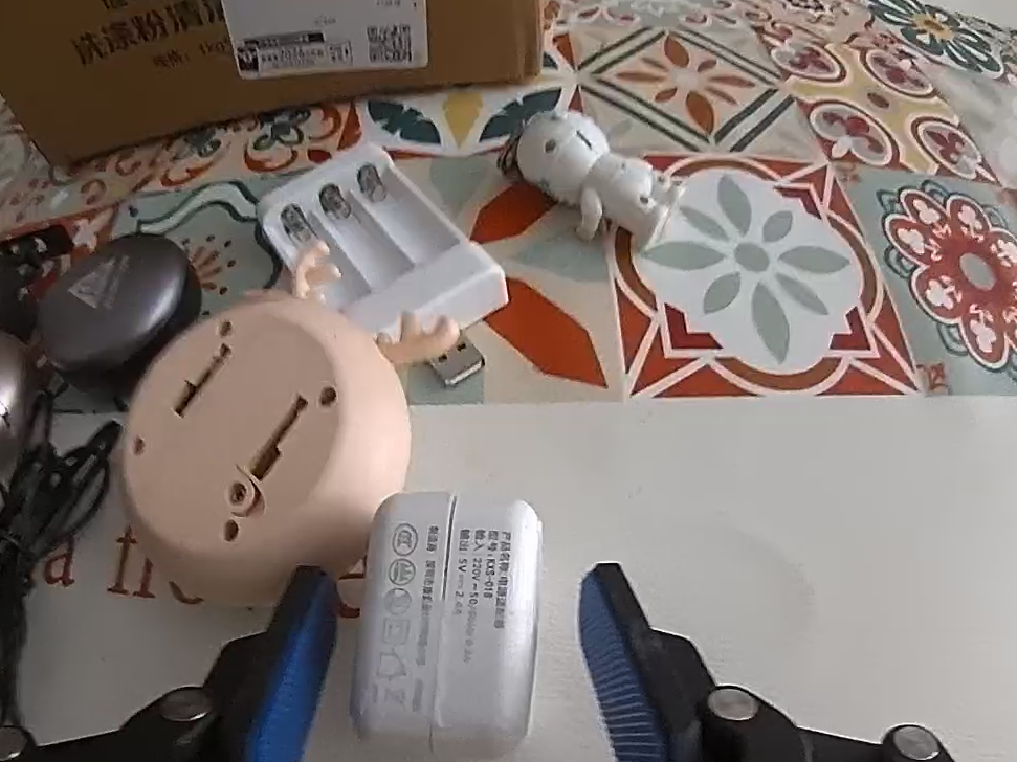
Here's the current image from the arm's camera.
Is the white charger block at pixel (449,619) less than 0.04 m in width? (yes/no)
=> Yes
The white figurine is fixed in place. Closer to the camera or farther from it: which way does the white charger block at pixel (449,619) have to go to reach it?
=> farther
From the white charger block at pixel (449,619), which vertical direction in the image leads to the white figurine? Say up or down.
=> up
